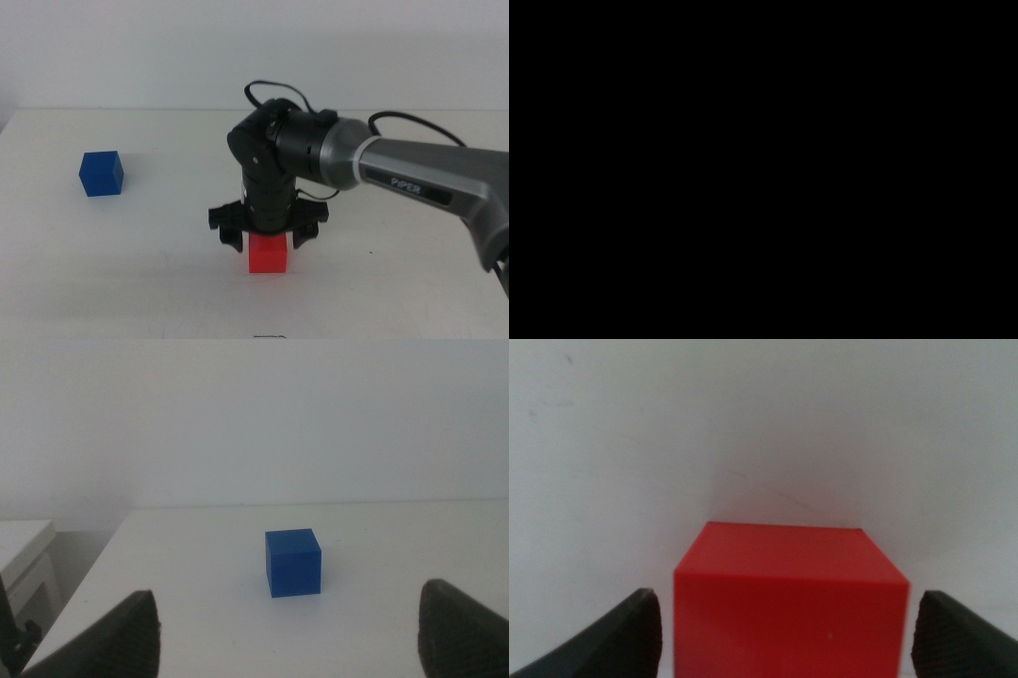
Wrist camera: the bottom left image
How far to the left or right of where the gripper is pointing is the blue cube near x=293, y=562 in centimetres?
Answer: 1.2 centimetres right
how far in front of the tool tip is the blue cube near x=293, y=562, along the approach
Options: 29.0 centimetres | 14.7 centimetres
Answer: 29.0 centimetres
